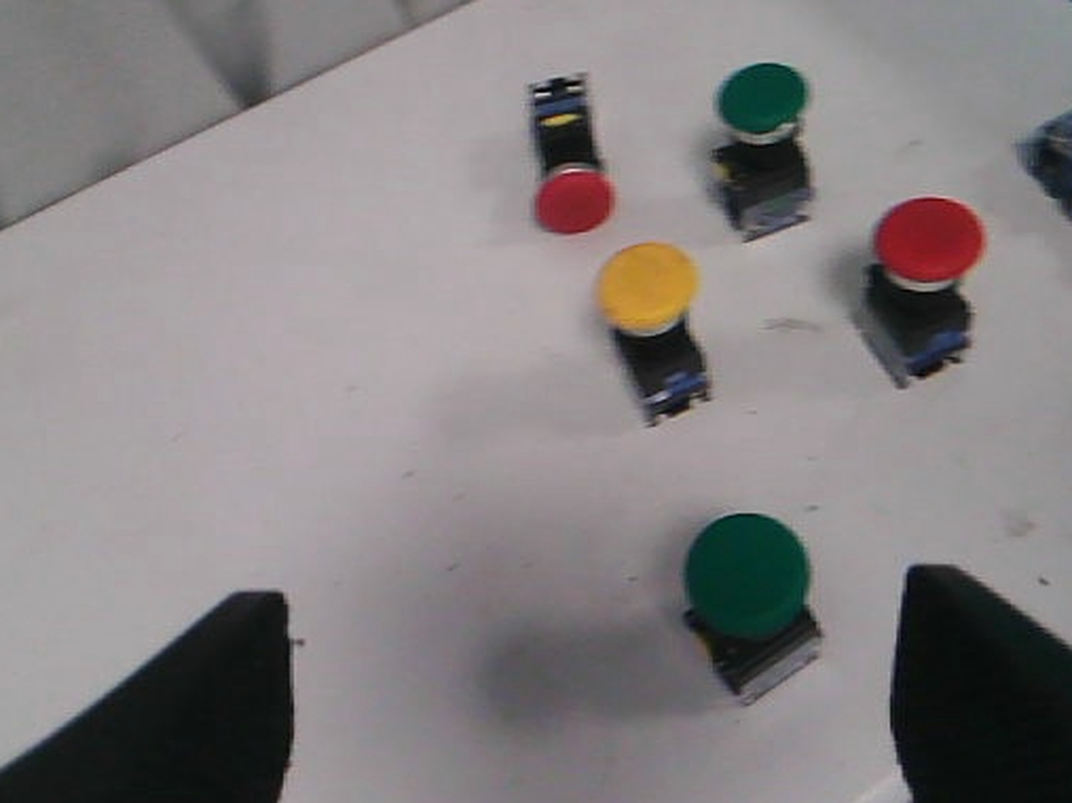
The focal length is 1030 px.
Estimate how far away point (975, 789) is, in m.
0.091
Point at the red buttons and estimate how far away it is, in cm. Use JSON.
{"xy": [574, 199], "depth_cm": 47.2}
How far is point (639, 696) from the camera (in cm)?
36.6
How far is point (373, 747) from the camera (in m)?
0.368
